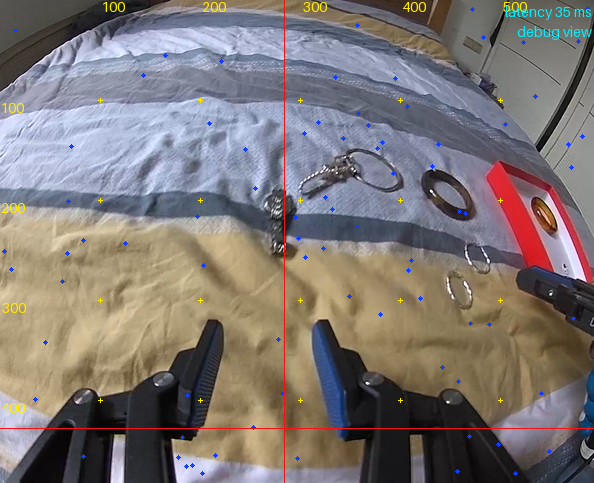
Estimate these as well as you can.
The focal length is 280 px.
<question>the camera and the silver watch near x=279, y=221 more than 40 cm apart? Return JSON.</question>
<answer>{"estimate": false}</answer>
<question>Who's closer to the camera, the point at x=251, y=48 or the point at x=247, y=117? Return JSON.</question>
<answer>{"estimate": "point at x=247, y=117"}</answer>
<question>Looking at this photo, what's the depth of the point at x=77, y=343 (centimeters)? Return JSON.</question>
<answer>{"estimate_cm": 13.1}</answer>
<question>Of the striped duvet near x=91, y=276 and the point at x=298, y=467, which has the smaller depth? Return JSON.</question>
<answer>{"estimate": "point at x=298, y=467"}</answer>
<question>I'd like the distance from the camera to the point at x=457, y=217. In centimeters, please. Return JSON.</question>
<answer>{"estimate_cm": 27.9}</answer>
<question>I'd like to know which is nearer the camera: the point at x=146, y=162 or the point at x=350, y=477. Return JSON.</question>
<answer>{"estimate": "point at x=350, y=477"}</answer>
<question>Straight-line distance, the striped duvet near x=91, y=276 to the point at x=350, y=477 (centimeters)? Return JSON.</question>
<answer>{"estimate_cm": 22.2}</answer>
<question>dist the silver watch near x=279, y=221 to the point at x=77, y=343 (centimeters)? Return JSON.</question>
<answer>{"estimate_cm": 18.0}</answer>
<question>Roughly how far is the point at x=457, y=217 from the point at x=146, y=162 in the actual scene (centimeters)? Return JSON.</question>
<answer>{"estimate_cm": 33.6}</answer>
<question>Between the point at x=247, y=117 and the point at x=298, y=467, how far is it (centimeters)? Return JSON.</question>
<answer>{"estimate_cm": 33.4}</answer>
